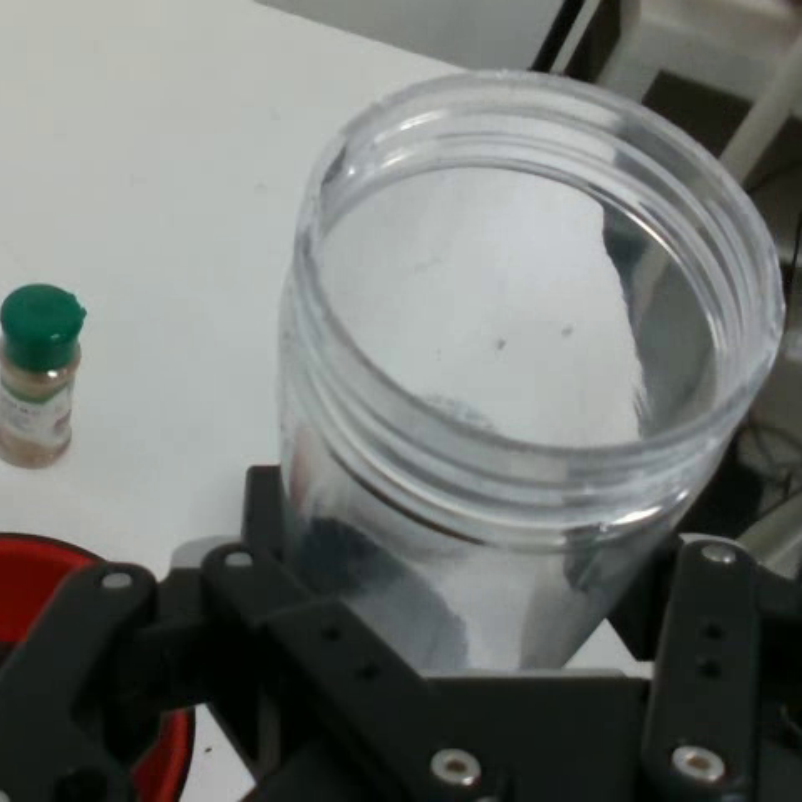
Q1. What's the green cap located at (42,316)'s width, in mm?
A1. 34 mm.

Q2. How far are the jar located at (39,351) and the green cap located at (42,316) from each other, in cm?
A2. 1.6 cm.

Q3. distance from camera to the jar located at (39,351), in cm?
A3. 45.3 cm.

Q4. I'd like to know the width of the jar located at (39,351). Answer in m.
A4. 0.033 m.

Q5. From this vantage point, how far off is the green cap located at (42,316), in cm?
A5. 45.3 cm.

